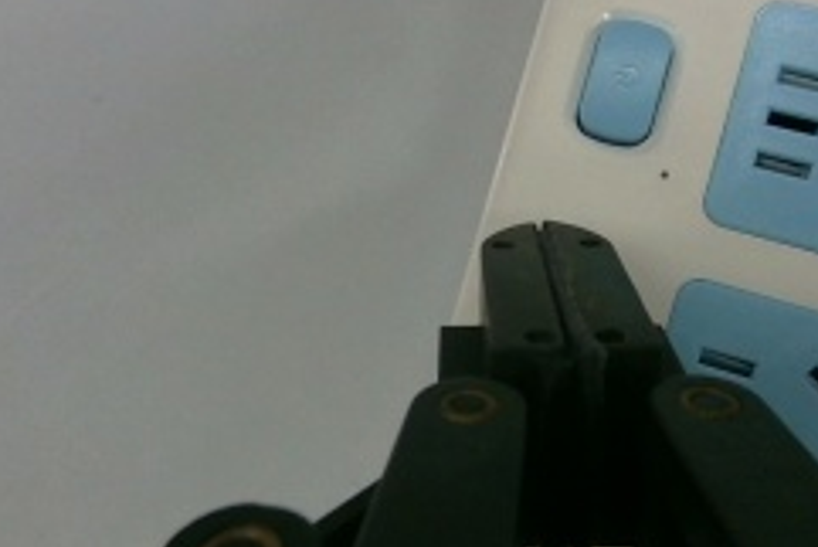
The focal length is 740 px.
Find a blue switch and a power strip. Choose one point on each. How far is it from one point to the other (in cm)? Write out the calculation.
Blue switch: pixel (626, 83), depth ≈ 10.9 cm
Power strip: pixel (816, 83), depth ≈ 10.5 cm
Offset across the image ≈ 2.7 cm
Depth offset = 10.9 − 10.5 = 0.4 cm
Straight-line distance = √(offset across the image² + depth offset²) = √(2.7² + 0.4²) = 2.7 cm
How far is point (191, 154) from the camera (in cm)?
15.7
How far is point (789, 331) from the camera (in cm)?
10.3
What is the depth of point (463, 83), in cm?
14.7
